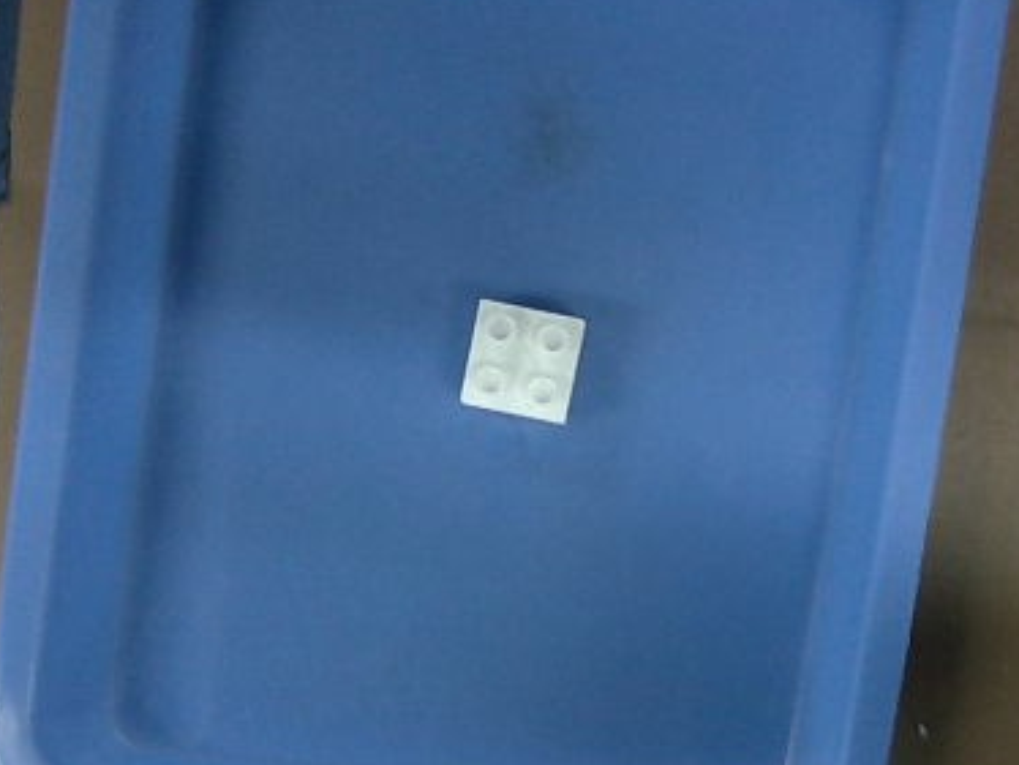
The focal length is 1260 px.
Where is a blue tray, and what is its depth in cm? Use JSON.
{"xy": [341, 622], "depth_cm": 40.1}
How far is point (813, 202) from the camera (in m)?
0.396
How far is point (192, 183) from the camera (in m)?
0.389
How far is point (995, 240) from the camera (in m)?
0.400
